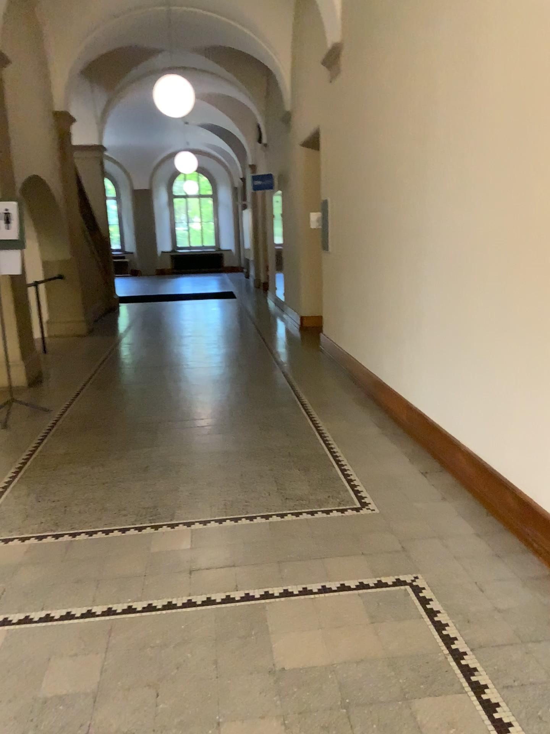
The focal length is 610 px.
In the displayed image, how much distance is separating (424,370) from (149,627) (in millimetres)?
2600

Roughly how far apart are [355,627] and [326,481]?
4.58 feet

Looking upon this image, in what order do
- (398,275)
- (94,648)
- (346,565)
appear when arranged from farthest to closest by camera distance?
(398,275) > (346,565) > (94,648)

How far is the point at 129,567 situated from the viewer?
9.12 ft

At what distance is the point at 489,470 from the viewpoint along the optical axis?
3260 millimetres

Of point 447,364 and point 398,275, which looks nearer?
point 447,364

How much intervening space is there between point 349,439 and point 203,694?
2588 mm

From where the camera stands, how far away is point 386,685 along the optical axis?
6.63ft

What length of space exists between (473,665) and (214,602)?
1.01 meters

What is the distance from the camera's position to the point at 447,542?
2.90m

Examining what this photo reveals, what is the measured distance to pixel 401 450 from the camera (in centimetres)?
417

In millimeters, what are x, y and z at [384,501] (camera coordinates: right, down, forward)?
(609, 789, 3373)

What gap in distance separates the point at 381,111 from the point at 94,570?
13.0 feet

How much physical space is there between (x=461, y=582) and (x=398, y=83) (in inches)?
137

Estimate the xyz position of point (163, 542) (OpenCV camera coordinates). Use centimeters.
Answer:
(-54, 90, 301)

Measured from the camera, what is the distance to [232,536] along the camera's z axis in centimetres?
304

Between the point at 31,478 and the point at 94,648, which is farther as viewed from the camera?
the point at 31,478

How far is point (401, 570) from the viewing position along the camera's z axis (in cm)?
268

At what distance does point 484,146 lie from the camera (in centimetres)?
315

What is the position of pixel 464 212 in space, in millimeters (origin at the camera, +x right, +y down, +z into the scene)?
(1071, -825, 3432)

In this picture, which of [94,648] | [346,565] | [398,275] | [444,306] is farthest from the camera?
[398,275]

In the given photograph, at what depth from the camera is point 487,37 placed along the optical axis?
306 cm
